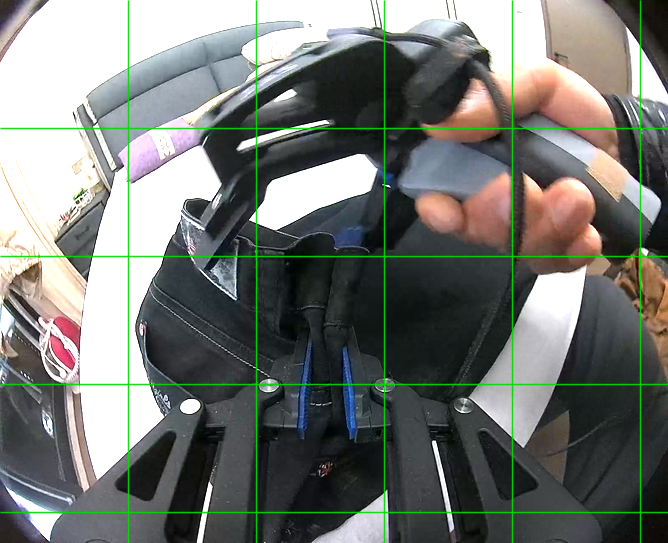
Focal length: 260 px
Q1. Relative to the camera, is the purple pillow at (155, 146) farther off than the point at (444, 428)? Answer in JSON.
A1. {"result": true}

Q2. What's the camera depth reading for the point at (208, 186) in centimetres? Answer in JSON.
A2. {"result_cm": 57.8}

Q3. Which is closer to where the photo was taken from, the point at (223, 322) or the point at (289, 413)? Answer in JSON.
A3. {"result": "point at (289, 413)"}

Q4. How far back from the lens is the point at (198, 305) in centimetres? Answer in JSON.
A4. {"result_cm": 16.4}

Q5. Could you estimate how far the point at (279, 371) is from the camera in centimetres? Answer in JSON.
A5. {"result_cm": 9.3}

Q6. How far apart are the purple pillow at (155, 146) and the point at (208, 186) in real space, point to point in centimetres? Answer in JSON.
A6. {"result_cm": 66.6}

